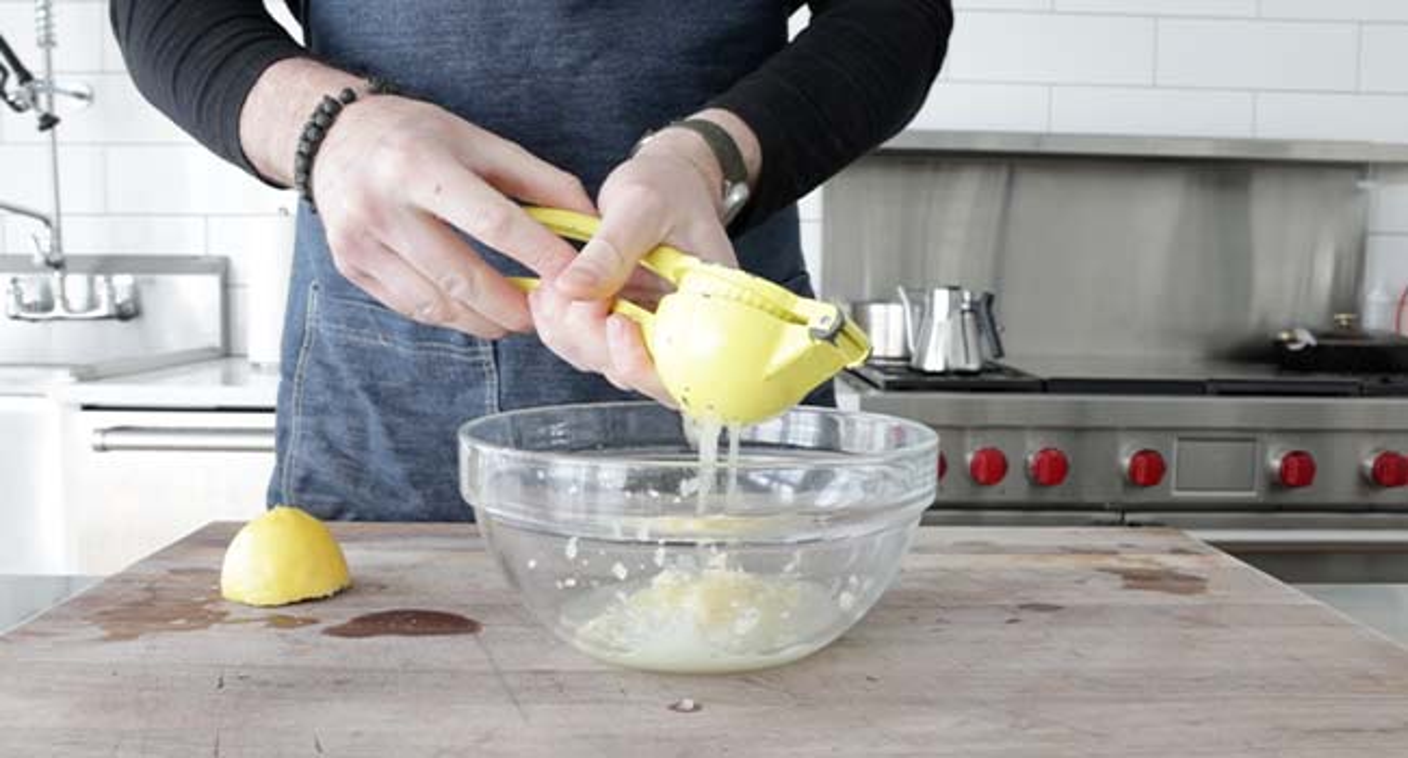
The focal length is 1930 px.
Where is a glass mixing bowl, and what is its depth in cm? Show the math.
Location: (698, 529)
Endpoints: (477, 516), (910, 533)
Size in pixels = √((910 - 477)² + (533 - 516)²) = 433 px
Actual size ≈ 21.1 cm
Distance = focal length · actual size / size in pixels = 1930 · 21.1 / 433 = 94.0 cm
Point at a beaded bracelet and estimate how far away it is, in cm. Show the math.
Location: (321, 131)
Endpoints: (293, 185), (371, 79)
Size in pixels = √((371 - 293)² + (185 - 79)²) = 132 px
Actual size ≈ 6.9 cm
Distance = focal length · actual size / size in pixels = 1930 · 6.9 / 132 = 100.9 cm
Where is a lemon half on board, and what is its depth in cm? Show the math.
Location: (282, 562)
Endpoints: (222, 568), (341, 553)
Size in pixels = √((341 - 222)² + (568 - 553)²) = 120 px
Actual size ≈ 6.4 cm
Distance = focal length · actual size / size in pixels = 1930 · 6.4 / 120 = 102.9 cm
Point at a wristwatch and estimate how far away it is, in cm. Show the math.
Location: (724, 159)
Endpoints: (679, 122), (750, 195)
Size in pixels = √((750 - 679)² + (195 - 122)²) = 102 px
Actual size ≈ 5.6 cm
Distance = focal length · actual size / size in pixels = 1930 · 5.6 / 102 = 106.0 cm
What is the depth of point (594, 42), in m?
1.224
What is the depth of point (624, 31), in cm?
122.9
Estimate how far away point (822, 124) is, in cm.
112.7
